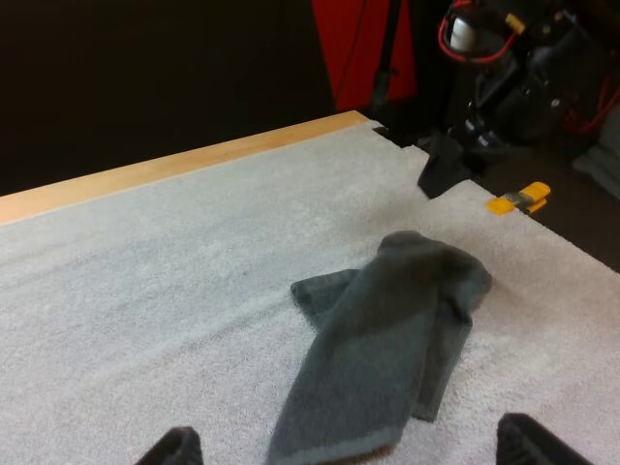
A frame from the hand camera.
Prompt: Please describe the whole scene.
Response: A crumpled cloth lies on a pale, textured surface with a wooden strip along its far edge. A dark robot arm with red wiring is at the upper right, near a small yellow-orange object at the edge of the surface. The background is mostly dark, with a red panel, and dark tips show at the bottom of the picture.

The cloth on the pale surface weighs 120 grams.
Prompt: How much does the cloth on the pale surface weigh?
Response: The cloth weighs 120 grams.

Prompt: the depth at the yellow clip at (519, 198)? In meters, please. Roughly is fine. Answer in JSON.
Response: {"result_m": 0.81}

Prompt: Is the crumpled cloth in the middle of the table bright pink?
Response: No, the crumpled cloth is dark grey.

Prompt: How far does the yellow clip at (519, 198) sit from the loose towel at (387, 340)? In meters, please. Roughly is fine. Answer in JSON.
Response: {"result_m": 0.37}

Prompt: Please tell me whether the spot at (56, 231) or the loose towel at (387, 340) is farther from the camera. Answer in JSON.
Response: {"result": "spot at (56, 231)"}

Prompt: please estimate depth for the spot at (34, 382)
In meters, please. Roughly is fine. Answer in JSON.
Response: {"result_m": 0.47}

